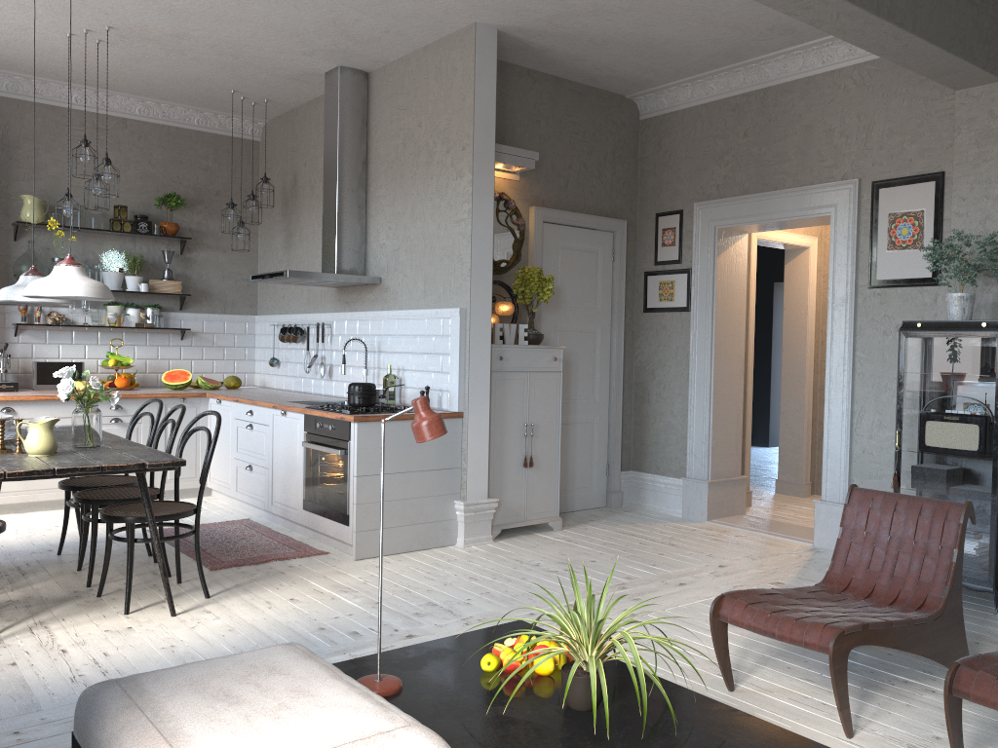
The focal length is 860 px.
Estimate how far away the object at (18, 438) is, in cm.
402.6
